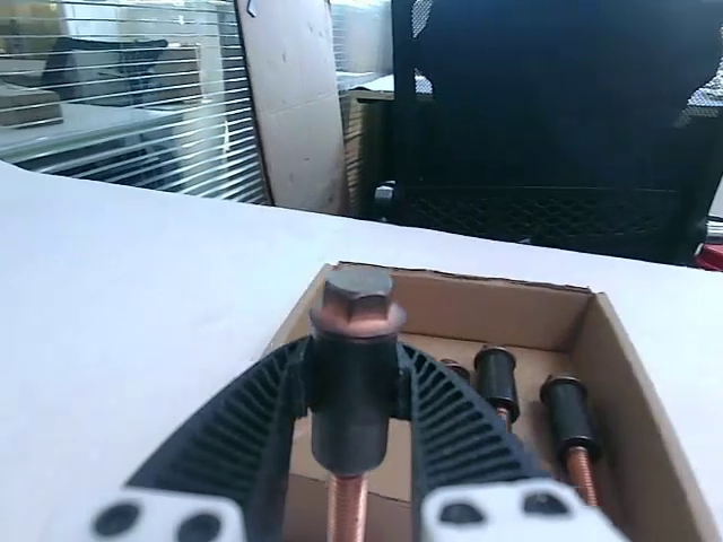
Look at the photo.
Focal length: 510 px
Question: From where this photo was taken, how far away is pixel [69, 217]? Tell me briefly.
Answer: The estimated depth of pixel [69, 217] from the camera is 44.3cm.

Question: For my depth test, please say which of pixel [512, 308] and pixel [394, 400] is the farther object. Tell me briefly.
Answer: Of pixel [512, 308] and pixel [394, 400], the more distant from the viewpoint is pixel [512, 308].

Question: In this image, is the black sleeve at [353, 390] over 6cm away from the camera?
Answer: Yes

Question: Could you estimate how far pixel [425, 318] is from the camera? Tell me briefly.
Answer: The distance from the camera to pixel [425, 318] is 29.8cm.

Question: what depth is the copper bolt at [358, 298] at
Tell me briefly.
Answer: The distance between the lens and the copper bolt at [358, 298] is 10.5cm.

